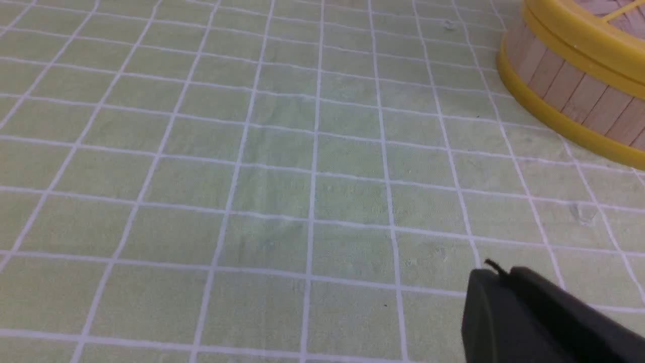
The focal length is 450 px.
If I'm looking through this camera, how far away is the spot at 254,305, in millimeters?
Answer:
229 mm.
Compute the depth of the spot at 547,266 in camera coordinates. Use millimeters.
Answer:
278 mm.
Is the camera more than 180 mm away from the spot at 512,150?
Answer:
Yes.
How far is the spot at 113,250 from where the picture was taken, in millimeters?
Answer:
237 mm.
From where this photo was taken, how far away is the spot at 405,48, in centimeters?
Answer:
43.0 cm.
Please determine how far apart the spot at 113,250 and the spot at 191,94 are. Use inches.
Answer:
5.5 in.
